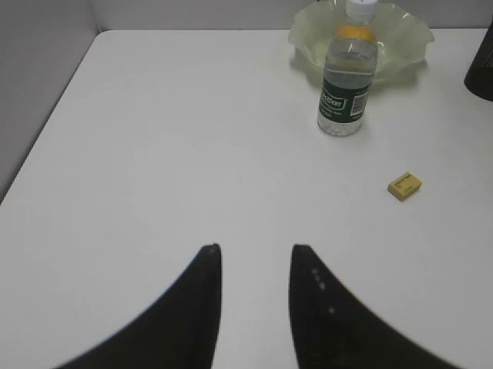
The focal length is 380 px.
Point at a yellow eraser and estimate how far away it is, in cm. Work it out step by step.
Position in the image: (406, 184)
Endpoints: (392, 194), (416, 178)
Size in pixels = √((416 − 392)² + (194 − 178)²) = 29 px
True size ≈ 3.4 cm
Depth = focal length × true size ÷ size in pixels = 380 × 3.4 ÷ 29 = 44.6 cm
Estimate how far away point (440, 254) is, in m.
0.383
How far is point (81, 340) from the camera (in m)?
0.333
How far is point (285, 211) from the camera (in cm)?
42.2
